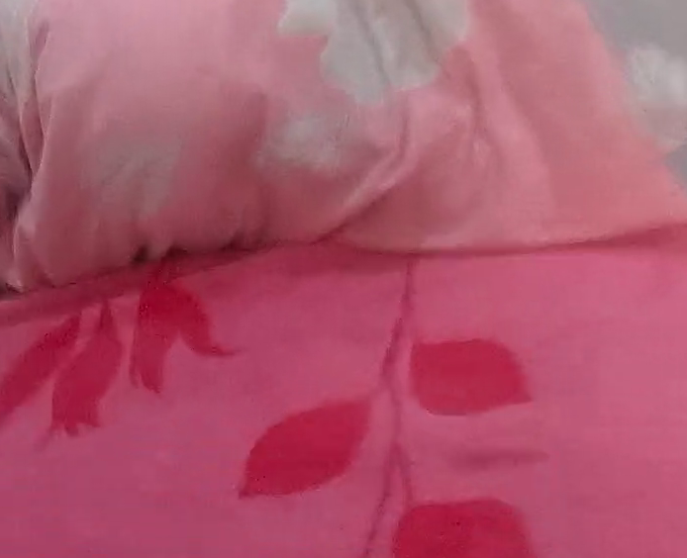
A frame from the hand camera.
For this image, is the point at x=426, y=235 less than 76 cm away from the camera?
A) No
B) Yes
B
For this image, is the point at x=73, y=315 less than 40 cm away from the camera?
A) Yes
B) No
A
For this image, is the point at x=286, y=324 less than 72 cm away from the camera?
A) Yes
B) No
A
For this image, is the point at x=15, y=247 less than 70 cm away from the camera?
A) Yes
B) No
A
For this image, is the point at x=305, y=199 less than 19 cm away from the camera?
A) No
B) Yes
A
